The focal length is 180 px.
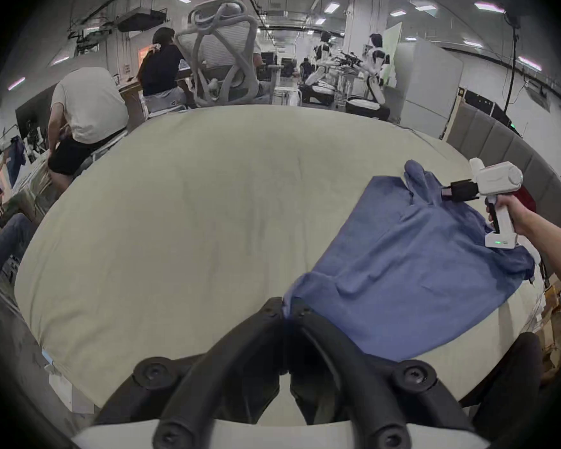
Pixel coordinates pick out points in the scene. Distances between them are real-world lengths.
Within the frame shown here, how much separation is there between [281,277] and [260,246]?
0.055 metres

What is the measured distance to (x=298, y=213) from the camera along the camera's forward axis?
0.964 ft

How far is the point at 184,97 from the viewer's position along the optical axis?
1.108 meters

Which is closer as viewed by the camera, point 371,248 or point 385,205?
point 371,248

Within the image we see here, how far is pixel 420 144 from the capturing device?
25.85 inches

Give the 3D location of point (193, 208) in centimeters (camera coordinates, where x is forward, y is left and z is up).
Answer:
(29.3, 15.1, 2.8)

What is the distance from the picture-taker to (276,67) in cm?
95.3

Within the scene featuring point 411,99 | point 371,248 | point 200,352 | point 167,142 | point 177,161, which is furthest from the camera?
point 411,99

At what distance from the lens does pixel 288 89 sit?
158.8 cm

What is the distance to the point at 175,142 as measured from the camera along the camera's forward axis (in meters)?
0.499

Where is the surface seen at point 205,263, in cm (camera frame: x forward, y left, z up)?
(22.6, 9.9, -5.1)

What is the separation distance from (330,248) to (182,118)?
891 mm

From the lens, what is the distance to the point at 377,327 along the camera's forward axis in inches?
6.27

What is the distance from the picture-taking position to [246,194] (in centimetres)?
32.0

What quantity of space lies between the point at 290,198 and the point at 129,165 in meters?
0.506

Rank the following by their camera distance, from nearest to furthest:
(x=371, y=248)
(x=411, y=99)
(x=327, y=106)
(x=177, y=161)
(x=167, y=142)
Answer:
1. (x=371, y=248)
2. (x=177, y=161)
3. (x=167, y=142)
4. (x=411, y=99)
5. (x=327, y=106)

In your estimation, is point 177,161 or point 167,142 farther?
point 167,142

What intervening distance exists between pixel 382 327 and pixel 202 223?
285 mm

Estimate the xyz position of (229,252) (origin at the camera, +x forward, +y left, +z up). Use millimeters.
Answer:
(238, 70, -38)

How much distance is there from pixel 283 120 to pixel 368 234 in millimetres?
584

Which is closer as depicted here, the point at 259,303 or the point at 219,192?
the point at 259,303

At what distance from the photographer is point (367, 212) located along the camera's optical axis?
0.960 feet

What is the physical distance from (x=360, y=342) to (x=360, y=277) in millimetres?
83
